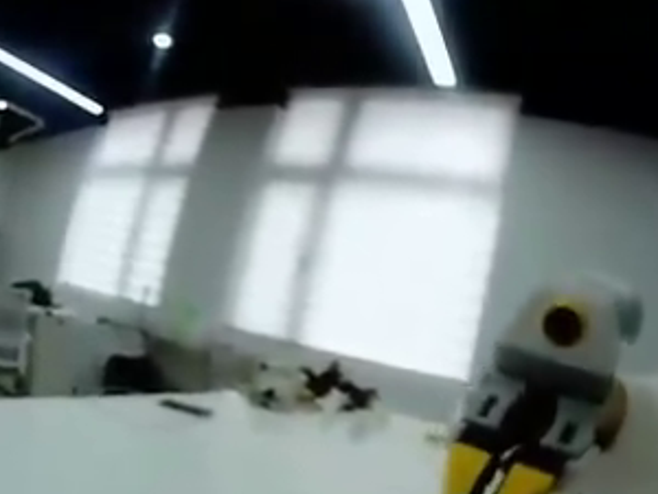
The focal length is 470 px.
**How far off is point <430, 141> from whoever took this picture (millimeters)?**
About 2729 mm.

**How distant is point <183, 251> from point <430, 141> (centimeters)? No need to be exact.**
About 186 cm.

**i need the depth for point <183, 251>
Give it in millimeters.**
About 3274 mm.

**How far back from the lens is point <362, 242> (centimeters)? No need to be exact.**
About 273 cm.

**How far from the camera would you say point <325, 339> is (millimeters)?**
About 2672 mm.

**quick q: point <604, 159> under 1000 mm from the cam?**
No.

